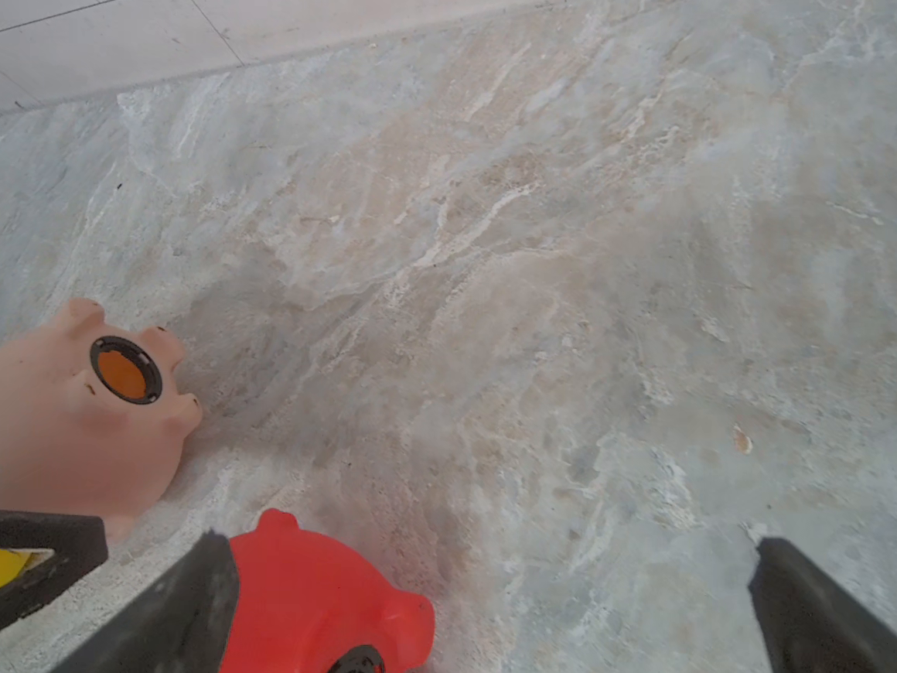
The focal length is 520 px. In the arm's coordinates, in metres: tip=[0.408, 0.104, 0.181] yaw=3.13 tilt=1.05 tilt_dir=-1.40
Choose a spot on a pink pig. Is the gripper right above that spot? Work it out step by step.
Pink pig: pixel (73, 417)
Spot straight below the gripper: (607, 590)
Offset right in the image: about -0.244 m
Offset up in the image: about 0.067 m
Image right, in the arm's axes = (cos(yaw), sin(yaw)) = (cos(3.13), sin(3.13)) = (-1.000, 0.012)
Image up, in the arm's axes = (-sin(yaw), cos(yaw)) = (-0.012, -1.000)
Move = offset right * image right + offset up * image up = -0.244 * (-1.000, 0.012) + 0.067 * (-0.012, -1.000) = (0.243, -0.070) m
Target = tip + move = (0.408, 0.104) + (0.243, -0.070) = (0.651, 0.034) m
Length of the move = sqrt(0.243^2 + (-0.070)^2) = 0.253 m
Lined up (within 0.02 m)? 0.253 >= 0.02, so no
